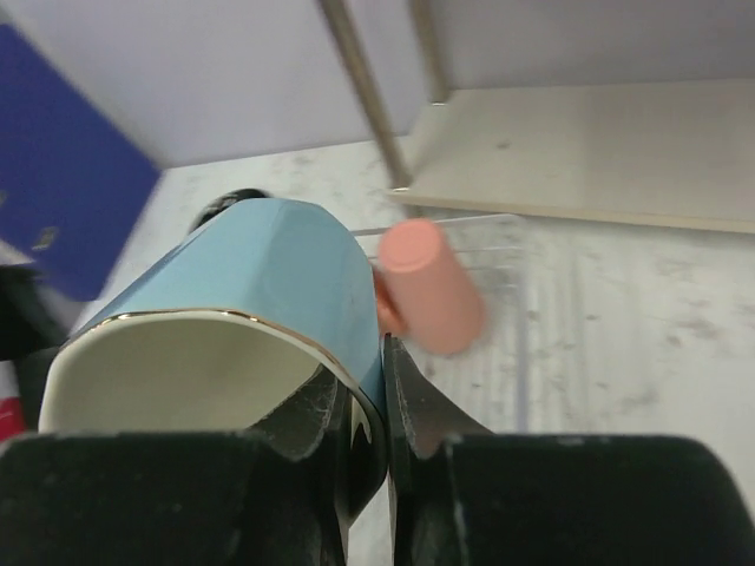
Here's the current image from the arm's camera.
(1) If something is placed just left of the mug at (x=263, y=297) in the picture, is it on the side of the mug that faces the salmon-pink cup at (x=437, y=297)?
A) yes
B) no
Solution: B
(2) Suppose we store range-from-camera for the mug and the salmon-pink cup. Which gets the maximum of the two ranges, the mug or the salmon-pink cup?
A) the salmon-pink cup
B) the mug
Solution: A
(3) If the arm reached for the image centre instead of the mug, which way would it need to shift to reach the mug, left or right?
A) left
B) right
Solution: A
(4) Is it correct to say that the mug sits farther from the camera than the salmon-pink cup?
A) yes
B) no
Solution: B
